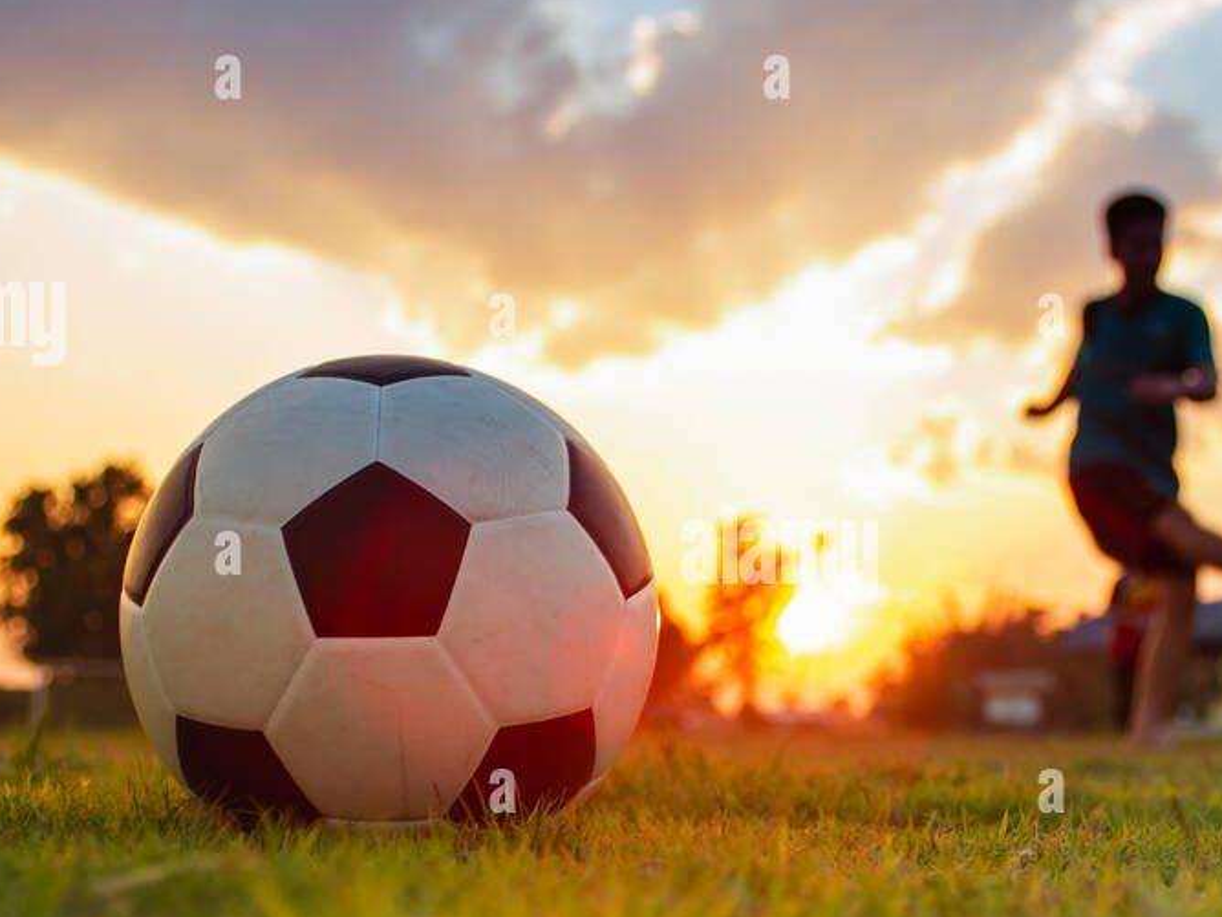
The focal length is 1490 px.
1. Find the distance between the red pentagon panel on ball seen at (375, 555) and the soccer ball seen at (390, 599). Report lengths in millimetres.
19 millimetres.
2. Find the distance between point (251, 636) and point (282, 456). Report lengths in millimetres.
76 millimetres.
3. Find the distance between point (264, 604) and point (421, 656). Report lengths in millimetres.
68 millimetres.
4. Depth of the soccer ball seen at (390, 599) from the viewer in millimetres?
605 millimetres.
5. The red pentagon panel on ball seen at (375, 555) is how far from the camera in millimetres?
606 millimetres.
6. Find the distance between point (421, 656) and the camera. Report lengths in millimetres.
607 millimetres.
